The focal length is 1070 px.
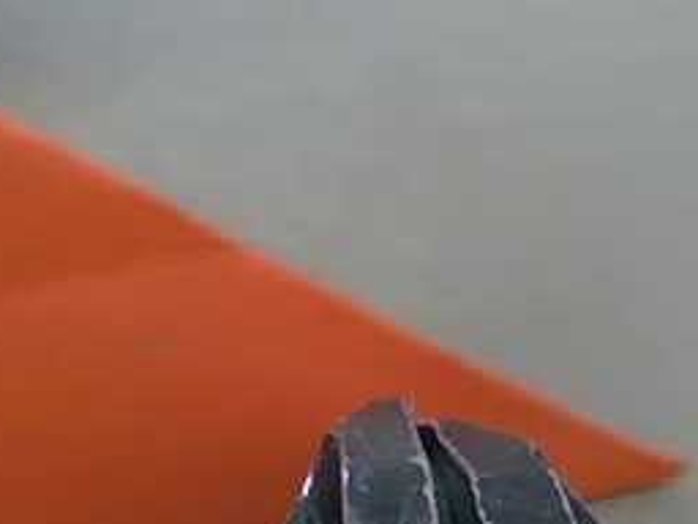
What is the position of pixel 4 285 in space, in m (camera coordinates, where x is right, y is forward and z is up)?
(-0.039, 0.119, -0.003)

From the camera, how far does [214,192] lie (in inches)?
5.15

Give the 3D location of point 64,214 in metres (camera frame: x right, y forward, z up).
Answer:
(-0.034, 0.127, 0.006)

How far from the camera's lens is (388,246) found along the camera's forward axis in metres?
0.13

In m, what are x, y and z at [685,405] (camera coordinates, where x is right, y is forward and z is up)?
(0.036, 0.113, -0.015)

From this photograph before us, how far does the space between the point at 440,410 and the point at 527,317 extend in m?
0.02

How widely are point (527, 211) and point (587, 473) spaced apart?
0.04 m

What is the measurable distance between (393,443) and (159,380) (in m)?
0.03

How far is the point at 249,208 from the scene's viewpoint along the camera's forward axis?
0.13 meters

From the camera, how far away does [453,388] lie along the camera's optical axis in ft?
0.37

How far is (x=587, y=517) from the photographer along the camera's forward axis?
0.07 meters

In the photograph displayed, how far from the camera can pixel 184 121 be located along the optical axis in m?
0.14

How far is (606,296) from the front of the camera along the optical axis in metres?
0.12

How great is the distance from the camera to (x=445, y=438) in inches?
3.41

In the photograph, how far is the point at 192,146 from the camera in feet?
0.44
